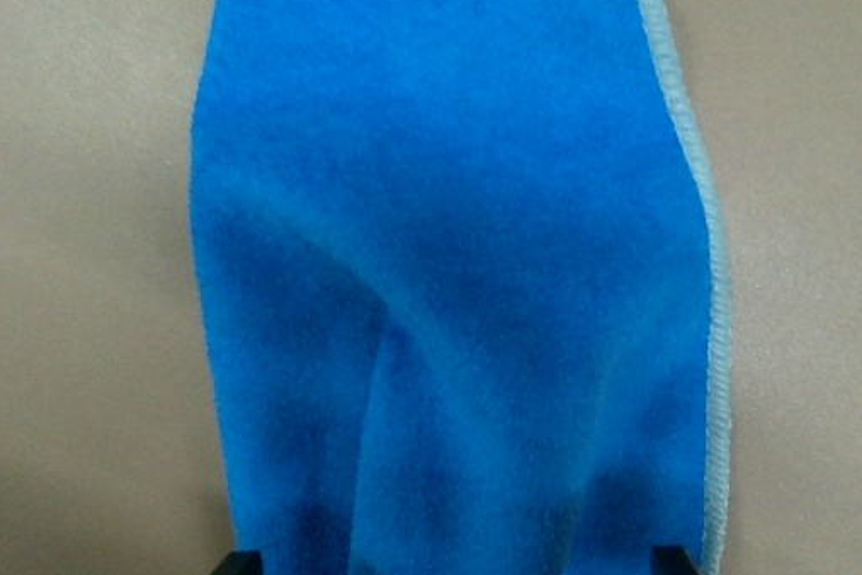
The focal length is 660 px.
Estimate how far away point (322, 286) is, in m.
0.17
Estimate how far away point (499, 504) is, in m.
0.15
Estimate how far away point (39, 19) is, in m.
0.19
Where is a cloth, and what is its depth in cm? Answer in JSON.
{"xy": [459, 254], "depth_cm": 15.0}
